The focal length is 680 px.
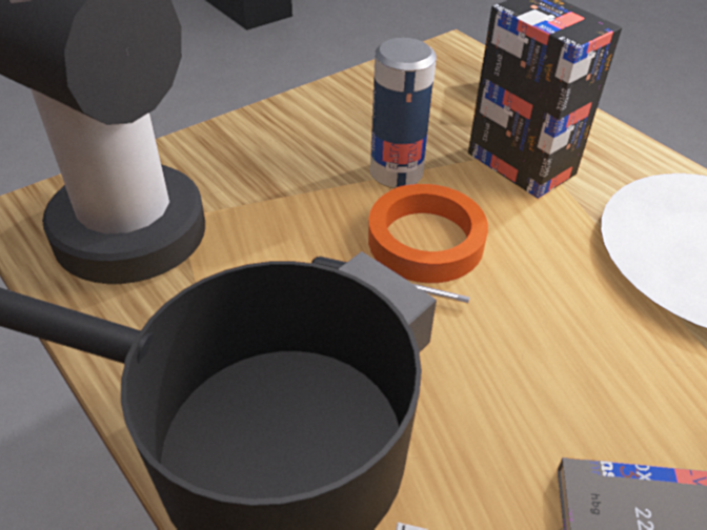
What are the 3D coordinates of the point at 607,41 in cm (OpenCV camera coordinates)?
(21.6, -19.1, 57.1)

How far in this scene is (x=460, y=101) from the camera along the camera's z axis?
781 millimetres

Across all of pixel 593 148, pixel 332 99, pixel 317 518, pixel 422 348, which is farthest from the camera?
pixel 332 99

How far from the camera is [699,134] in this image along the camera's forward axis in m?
2.196

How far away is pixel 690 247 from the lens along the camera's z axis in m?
0.607

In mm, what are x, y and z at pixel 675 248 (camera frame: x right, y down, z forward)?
(293, -15, 606)

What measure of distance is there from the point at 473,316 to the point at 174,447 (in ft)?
0.812

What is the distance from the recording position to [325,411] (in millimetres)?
482

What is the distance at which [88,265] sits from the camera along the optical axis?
552mm

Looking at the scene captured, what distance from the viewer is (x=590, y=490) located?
0.427 meters

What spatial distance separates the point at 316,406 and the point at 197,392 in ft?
0.279

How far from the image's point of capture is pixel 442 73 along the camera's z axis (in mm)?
825

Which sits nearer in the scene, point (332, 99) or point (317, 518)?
point (317, 518)

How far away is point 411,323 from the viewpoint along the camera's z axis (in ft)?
1.574

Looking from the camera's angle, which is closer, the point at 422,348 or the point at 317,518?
the point at 317,518

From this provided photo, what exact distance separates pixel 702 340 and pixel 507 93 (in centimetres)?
27.5

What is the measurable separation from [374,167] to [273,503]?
1.274 ft
